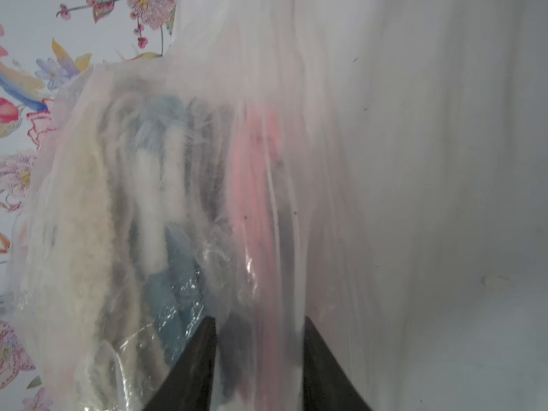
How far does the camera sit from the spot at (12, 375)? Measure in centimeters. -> 49.6 cm
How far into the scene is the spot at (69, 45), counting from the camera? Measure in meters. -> 0.370 m
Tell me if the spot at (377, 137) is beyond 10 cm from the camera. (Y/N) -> Y
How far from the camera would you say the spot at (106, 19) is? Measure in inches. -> 14.9 in
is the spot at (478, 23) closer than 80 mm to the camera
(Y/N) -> N
